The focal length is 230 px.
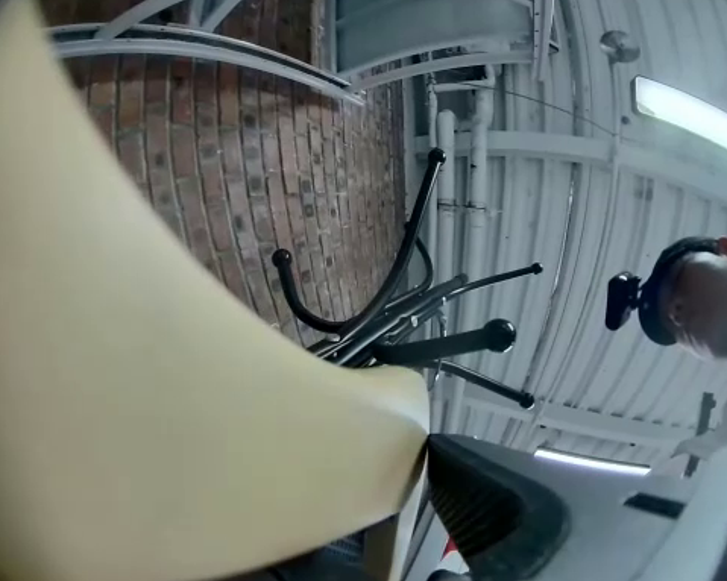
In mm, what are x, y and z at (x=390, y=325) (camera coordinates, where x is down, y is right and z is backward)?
(35, 27, -224)

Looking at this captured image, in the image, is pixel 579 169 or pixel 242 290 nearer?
pixel 242 290

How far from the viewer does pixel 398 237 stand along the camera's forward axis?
4.260ft

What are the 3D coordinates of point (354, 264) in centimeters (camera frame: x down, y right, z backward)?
(-11.1, -4.0, -99.6)

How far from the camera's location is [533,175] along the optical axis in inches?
44.66

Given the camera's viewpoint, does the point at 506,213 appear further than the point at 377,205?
Yes

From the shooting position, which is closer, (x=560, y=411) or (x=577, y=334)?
(x=577, y=334)

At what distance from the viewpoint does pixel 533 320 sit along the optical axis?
54.57 inches

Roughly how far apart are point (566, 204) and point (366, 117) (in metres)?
1.25

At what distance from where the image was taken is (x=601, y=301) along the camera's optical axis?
1.04 meters

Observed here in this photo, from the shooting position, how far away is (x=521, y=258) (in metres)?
1.33

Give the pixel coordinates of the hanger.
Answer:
[141, 386]

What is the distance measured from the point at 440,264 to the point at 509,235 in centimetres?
57.5

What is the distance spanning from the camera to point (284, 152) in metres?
0.64

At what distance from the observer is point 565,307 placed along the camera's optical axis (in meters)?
1.21

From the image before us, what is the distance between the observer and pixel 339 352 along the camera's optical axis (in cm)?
17.5

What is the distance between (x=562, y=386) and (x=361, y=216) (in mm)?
1949

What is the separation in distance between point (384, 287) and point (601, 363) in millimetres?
1999
